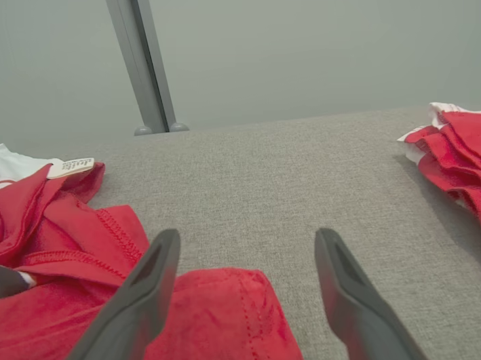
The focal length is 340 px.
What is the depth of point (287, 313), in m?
0.160
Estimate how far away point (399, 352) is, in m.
0.066
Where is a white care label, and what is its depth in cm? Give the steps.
Position in the image: (65, 168)
Edge pixels: (49, 170), (94, 162)
Size in pixels = sqrt((94 - 49)^2 + (170 - 162)^2) = 46 px
True size ≈ 3.1 cm
Depth = focal length * true size / size in pixels = 340 * 3.1 / 46 = 22.9 cm
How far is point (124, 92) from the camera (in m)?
0.642
